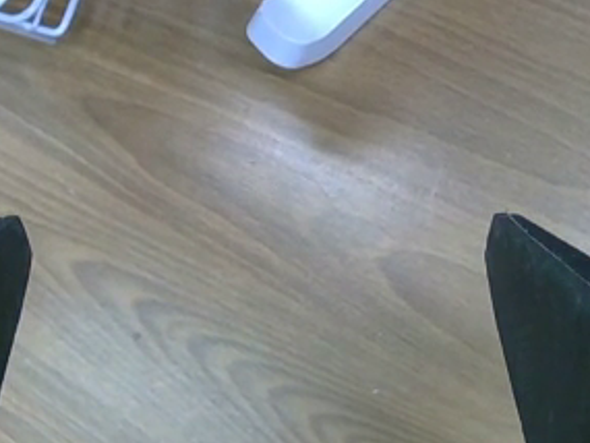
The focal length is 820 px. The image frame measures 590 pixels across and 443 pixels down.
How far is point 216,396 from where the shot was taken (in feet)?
1.129

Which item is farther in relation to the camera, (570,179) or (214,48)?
(214,48)

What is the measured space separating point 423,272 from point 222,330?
8.7cm

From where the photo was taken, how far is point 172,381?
349 mm

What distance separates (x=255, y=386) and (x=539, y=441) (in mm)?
225

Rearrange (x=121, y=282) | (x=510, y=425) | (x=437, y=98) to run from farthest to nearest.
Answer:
(x=121, y=282)
(x=437, y=98)
(x=510, y=425)

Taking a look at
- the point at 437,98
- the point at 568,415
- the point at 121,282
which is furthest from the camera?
the point at 121,282

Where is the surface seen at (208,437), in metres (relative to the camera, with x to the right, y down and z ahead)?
(-0.036, 0.087, 0.343)

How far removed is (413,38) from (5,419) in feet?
0.799

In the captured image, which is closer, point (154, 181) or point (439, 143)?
point (439, 143)

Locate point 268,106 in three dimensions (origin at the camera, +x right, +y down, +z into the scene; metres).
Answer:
(-0.012, -0.050, 0.353)

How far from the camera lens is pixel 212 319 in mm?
348

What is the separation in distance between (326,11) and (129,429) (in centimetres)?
19.3

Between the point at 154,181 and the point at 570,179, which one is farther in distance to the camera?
the point at 154,181

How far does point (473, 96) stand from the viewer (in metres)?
0.331

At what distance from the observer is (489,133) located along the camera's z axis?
328 mm

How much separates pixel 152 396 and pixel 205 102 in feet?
0.421

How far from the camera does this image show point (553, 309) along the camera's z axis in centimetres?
11.5

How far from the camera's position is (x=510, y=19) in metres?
0.330

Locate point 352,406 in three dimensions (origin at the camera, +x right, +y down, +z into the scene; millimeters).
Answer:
(23, 72, 330)

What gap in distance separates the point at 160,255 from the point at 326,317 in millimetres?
78

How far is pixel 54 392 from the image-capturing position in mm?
363

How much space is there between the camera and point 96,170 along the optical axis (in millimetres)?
371
